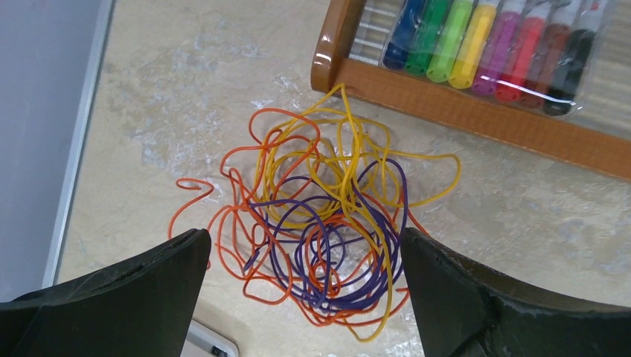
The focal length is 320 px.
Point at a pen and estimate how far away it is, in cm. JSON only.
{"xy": [559, 103], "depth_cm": 16.2}
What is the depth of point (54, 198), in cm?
29.0
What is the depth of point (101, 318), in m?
0.074
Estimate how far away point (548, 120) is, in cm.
17.1
